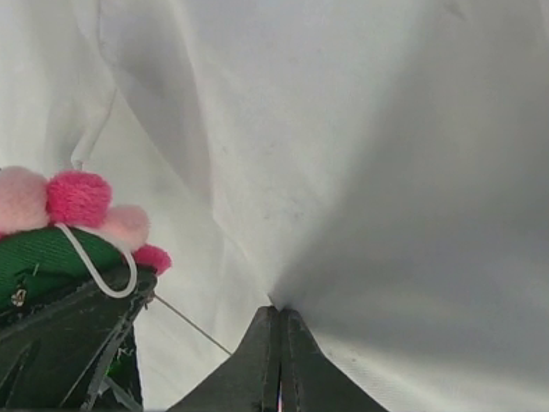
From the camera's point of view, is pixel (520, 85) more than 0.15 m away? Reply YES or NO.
NO

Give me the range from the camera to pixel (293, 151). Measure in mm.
Around 134 mm.

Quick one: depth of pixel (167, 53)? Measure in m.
Looks like 0.166 m.

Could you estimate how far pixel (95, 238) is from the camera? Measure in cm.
13.9 cm from the camera.

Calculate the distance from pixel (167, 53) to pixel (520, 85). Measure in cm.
Approximately 10.5 cm.

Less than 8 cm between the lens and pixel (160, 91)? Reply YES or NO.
NO

